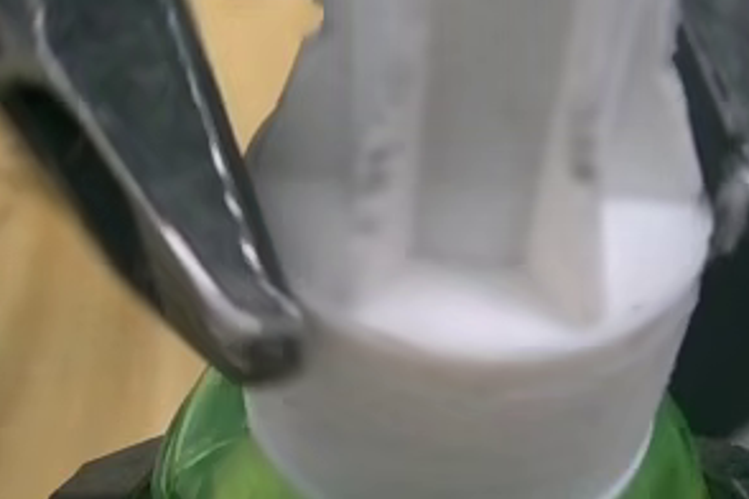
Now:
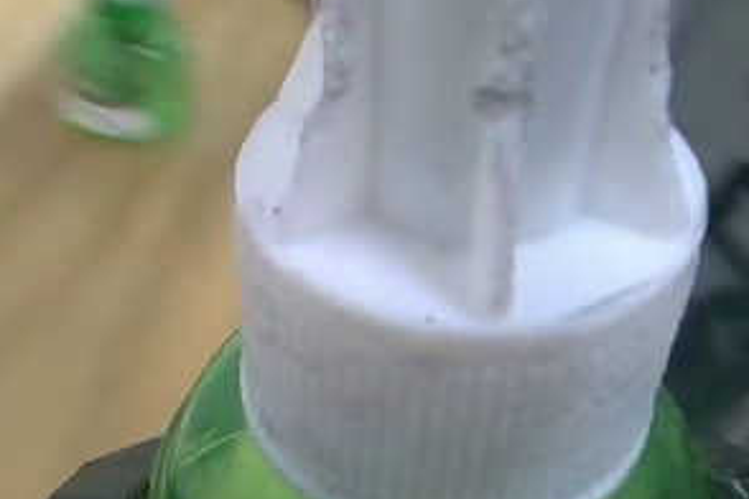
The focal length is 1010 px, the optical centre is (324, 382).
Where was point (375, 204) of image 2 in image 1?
moved
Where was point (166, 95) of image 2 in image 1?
out of view
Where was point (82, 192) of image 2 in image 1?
out of view
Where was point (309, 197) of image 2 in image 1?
moved
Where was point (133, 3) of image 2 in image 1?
out of view
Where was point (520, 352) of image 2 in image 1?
moved
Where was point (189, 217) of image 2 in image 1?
out of view
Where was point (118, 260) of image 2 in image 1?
out of view
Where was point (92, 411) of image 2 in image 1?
out of view
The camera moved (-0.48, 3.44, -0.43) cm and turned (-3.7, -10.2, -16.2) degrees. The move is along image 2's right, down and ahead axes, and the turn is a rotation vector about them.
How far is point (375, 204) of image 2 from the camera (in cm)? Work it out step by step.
In image 1: it moved, so can't triangulate
Depth by eye ~ 5.8 cm
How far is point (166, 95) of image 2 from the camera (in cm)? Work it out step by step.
In image 1: out of view, so can't triangulate
Depth by eye ~ 32.0 cm
